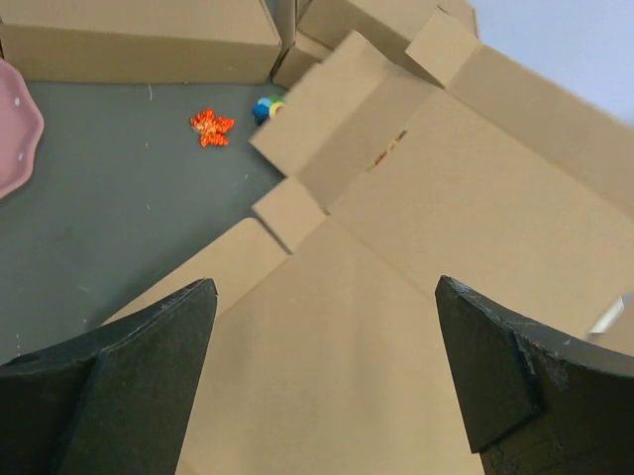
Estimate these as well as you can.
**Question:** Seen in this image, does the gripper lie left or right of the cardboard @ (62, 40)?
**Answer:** Right.

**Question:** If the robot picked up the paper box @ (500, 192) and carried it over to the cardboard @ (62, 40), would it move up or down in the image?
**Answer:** Up.

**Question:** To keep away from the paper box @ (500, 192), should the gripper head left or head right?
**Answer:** Left.

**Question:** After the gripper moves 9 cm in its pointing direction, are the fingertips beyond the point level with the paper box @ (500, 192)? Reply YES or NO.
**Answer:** NO.

